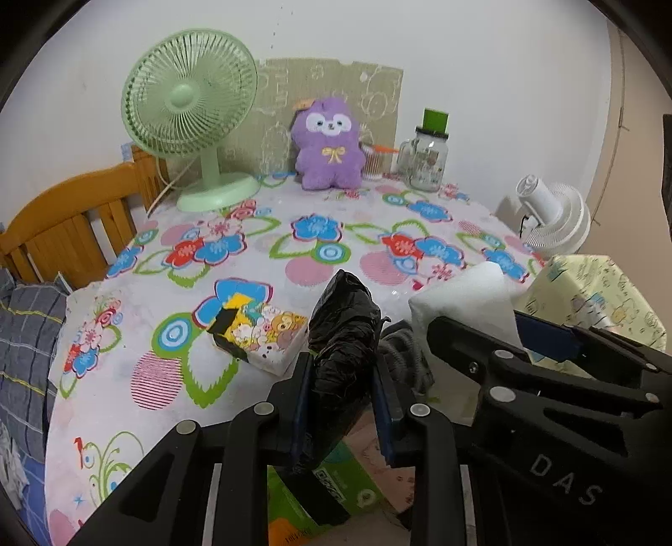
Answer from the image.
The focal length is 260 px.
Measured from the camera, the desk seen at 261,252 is 31 cm away.
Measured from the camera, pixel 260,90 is 41 cm away.
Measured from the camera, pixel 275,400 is 8 cm away.
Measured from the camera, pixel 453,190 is 56 cm away.
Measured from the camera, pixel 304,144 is 44 cm away.
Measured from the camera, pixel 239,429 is 6 cm away.
